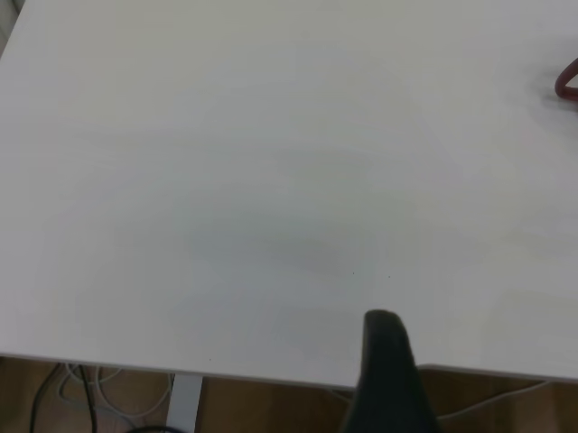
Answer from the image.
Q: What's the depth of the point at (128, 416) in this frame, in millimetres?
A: That's 1536 millimetres.
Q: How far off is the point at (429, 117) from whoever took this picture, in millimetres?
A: Approximately 564 millimetres.
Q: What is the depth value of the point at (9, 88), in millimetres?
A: Roughly 572 millimetres from the viewpoint.
